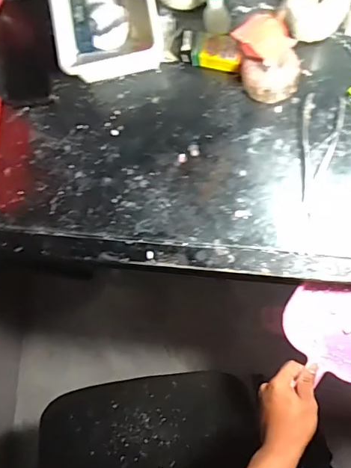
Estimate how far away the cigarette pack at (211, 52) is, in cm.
64.4
